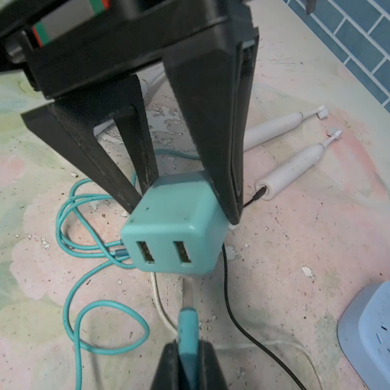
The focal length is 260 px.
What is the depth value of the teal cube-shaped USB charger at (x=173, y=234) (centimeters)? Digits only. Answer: 10.6
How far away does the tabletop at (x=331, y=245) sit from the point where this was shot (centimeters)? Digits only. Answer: 32.4
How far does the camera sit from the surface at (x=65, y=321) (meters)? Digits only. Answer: 0.194
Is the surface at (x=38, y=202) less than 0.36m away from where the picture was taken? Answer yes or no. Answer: Yes.
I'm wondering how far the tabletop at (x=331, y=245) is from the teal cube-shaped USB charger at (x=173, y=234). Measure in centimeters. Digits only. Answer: 28.2
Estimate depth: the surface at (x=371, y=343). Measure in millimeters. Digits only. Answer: 241
